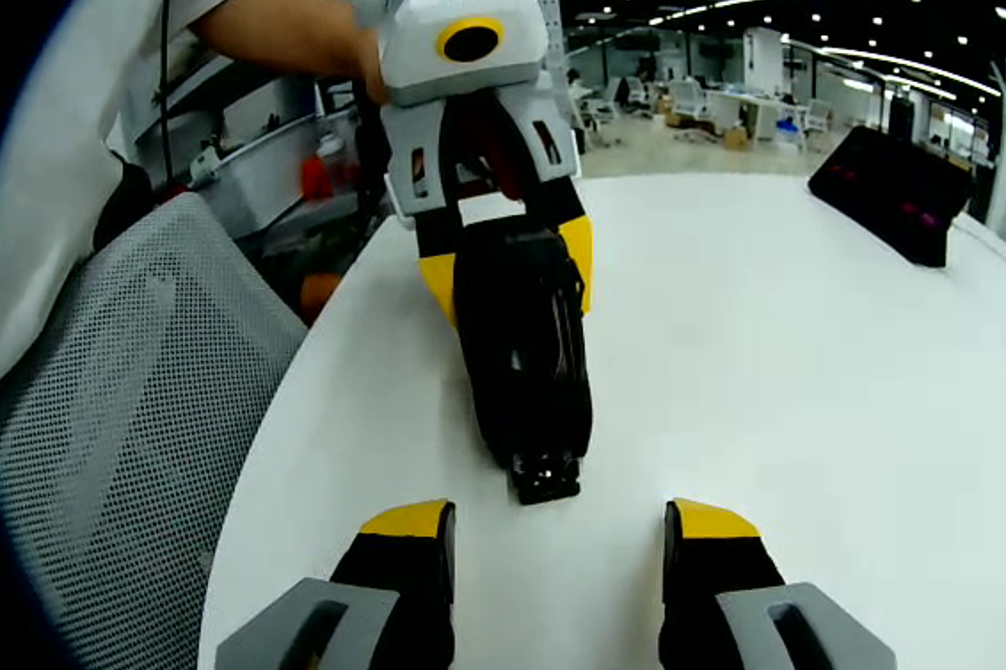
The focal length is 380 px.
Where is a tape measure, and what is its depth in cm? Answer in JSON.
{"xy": [526, 345], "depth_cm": 12.9}
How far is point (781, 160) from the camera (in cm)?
288.2
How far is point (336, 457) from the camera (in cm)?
15.5
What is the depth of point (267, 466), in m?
0.147
